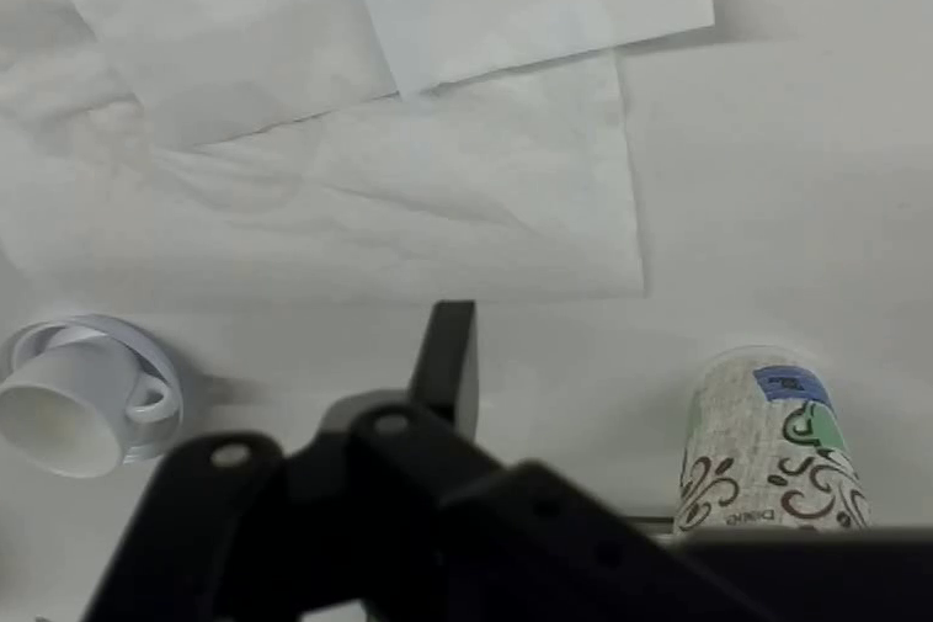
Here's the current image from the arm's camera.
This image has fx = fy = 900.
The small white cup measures 66 mm across.
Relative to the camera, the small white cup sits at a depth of 391 mm.
